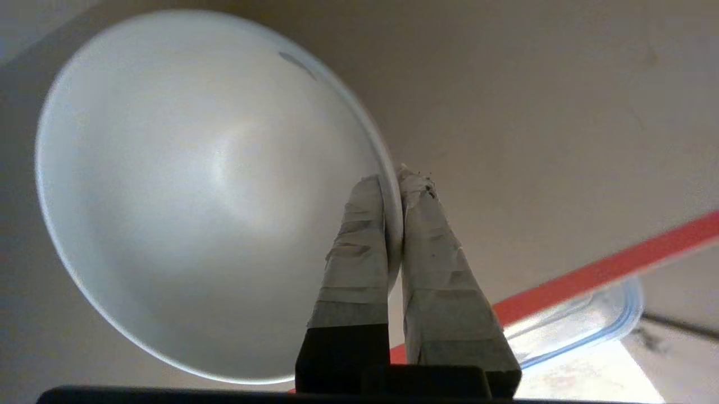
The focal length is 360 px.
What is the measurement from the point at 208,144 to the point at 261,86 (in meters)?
0.04

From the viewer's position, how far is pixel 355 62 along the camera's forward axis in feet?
0.61

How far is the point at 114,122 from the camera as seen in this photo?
0.13m

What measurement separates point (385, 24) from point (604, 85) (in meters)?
0.11

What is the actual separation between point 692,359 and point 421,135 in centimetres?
38.3

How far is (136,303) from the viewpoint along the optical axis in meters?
0.13

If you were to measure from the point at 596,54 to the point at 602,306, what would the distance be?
0.743ft

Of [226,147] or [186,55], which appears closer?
[186,55]

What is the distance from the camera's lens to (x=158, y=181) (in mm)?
143

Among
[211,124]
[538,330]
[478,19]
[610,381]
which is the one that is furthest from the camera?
[610,381]

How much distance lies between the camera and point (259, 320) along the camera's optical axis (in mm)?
145

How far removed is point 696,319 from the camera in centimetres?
30.1

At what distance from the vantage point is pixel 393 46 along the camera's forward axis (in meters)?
0.18

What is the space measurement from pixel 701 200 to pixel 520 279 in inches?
2.83

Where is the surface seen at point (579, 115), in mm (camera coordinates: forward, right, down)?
(153, 93, -38)

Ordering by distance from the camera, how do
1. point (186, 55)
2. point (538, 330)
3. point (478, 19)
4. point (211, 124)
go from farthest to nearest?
point (538, 330) > point (478, 19) > point (211, 124) > point (186, 55)

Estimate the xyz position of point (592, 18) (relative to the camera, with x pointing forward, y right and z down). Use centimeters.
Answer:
(15.9, 10.3, -8.2)

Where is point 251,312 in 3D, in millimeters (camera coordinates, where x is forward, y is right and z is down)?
(146, -44, 44)

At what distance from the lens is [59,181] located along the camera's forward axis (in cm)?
12.1

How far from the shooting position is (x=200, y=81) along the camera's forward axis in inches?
5.11

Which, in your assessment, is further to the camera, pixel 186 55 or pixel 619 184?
pixel 619 184

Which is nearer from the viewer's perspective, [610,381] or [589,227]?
[589,227]

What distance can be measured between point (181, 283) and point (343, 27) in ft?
0.48
